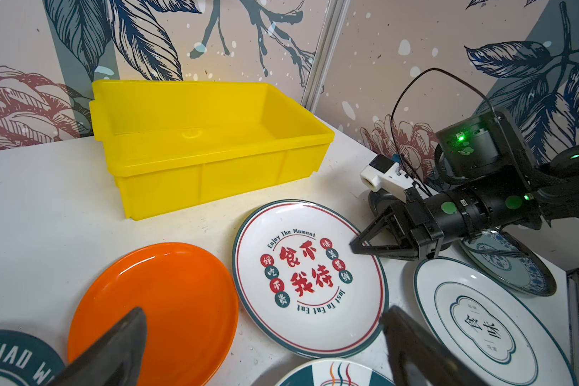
Input: I need the approach-axis distance from the fingertips to the teal-rimmed plate at x=311, y=289.
Output: 15 cm
Input: I need the approach-axis distance from the fingertips to the orange plate at x=171, y=279.
Output: 13 cm
Input: I need the approach-axis distance from the fingertips to the yellow bin at x=200, y=141.
Output: 42 cm
Input: Determine if the teal-rimmed plate at x=311, y=289 is positioned left of the end effector.
Output: no
Input: how far is the yellow bin at x=200, y=141 off the gripper centerline, left or right?
Output: left by 13 cm
Input: Gripper needs to go left or right to reach the orange plate at x=171, y=279?
Output: left
